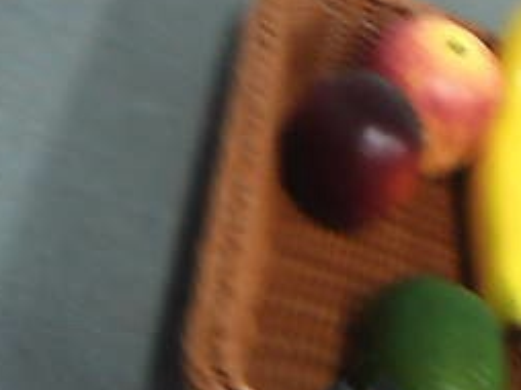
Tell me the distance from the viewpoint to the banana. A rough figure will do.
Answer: 0.40 m
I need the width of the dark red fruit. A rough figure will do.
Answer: 0.06 m
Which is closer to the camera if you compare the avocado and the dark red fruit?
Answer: the avocado
